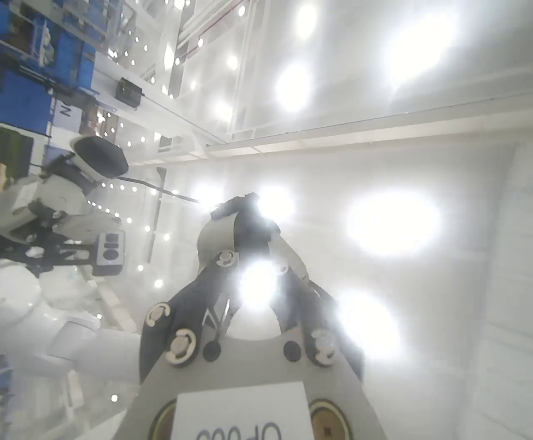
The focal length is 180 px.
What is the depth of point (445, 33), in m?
1.63
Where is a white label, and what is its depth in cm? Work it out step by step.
Position in the image: (263, 411)
Endpoints: (175, 411), (308, 411)
Size in pixels = 308 - 175 = 133 px
True size ≈ 3.7 cm
Depth = focal length * true size / size in pixels = 180 * 3.7 / 133 = 5.0 cm
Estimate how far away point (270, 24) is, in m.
3.14
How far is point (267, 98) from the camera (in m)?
3.02
